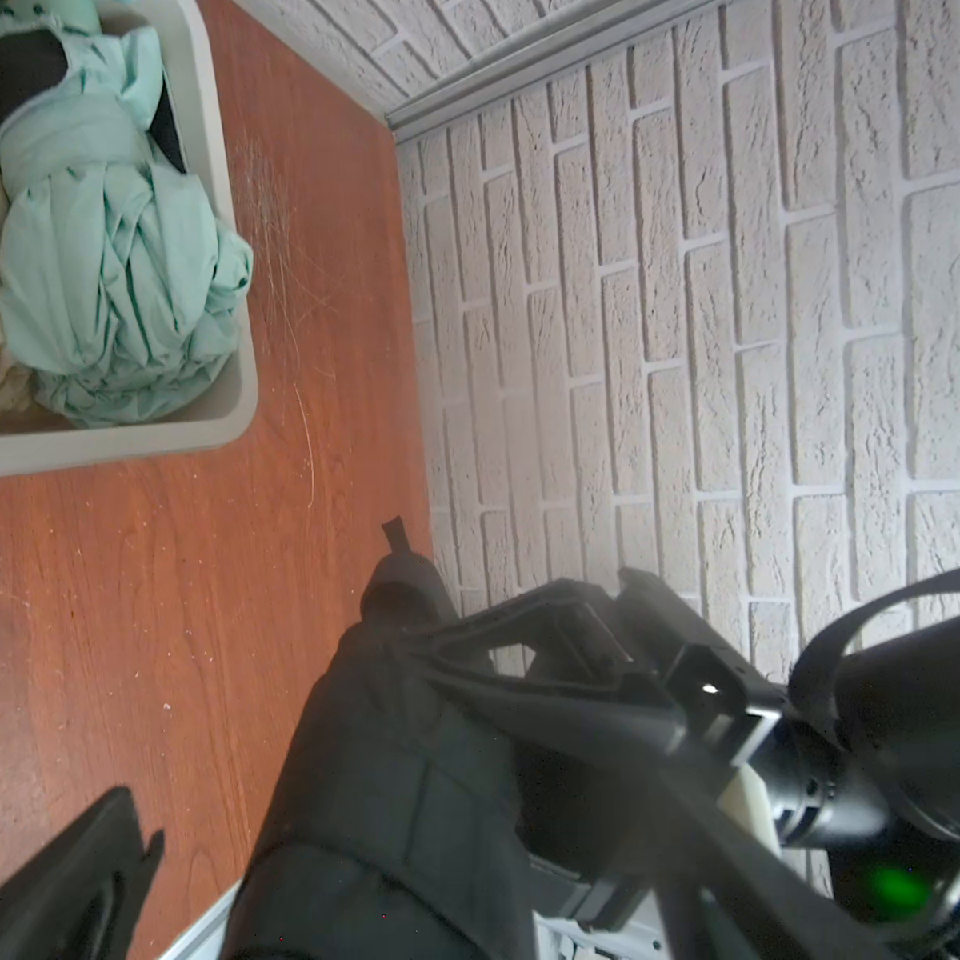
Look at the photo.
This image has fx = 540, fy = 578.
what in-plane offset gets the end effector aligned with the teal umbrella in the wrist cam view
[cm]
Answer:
left: 11.7 centimetres; up: 6.6 centimetres
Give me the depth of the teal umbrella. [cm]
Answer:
22.5 centimetres
